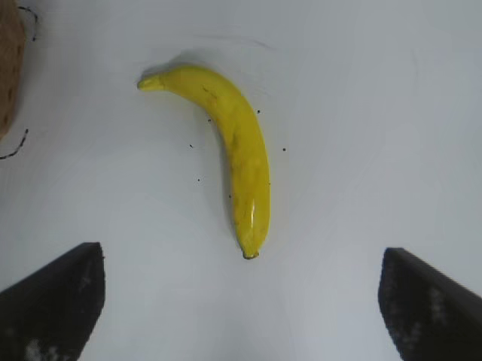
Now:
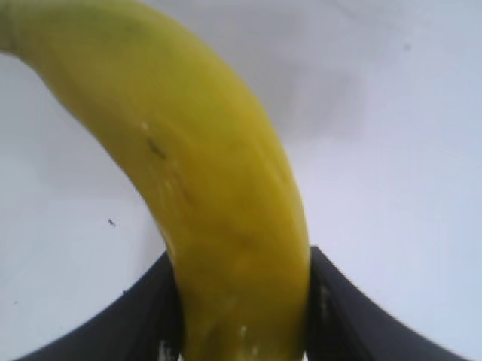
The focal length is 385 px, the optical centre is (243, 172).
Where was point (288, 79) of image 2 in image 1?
[257, 74]
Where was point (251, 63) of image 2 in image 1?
[240, 70]
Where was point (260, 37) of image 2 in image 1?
[243, 60]
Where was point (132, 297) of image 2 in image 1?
on the gripper
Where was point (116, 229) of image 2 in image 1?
[193, 148]
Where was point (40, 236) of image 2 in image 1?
[161, 156]
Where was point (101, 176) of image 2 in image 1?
[185, 125]
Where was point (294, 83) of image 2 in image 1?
[259, 75]
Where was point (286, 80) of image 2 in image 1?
[256, 74]
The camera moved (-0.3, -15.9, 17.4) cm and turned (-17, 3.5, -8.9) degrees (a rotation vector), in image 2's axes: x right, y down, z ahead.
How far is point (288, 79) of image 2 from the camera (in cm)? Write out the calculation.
Match in image 1: (257, 74)
Lens distortion: small
With the camera's turn undone = (257, 74) rotated by (17, -3.5, 8.9) degrees = (260, -59)
Parallax in y = -59 - 79 = -138 px
Pixels from centre = -59 - 172 = -231 px
Depth = (focal length × move down - pixels from centre × move ahead) / parallax = (385 × (-15.9) - (-231) × 17.4) / (-138) = (-6121.5 - (-4019.4)) / (-138) = -2102.1 / (-138) = 15.2 cm
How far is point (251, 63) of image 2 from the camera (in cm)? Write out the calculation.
Match in image 1: (240, 70)
Lens distortion: small
With the camera's turn undone = (240, 70) rotated by (17, -3.5, 8.9) degrees = (242, -68)
Parallax in y = -68 - 63 = -131 px
Pixels from centre = -68 - 172 = -240 px
Depth = (focal length × move down - pixels from centre × move ahead) / parallax = (385 × (-15.9) - (-240) × 17.4) / (-131) = (-6121.5 - (-4176)) / (-131) = -1945.5 / (-131) = 14.9 cm
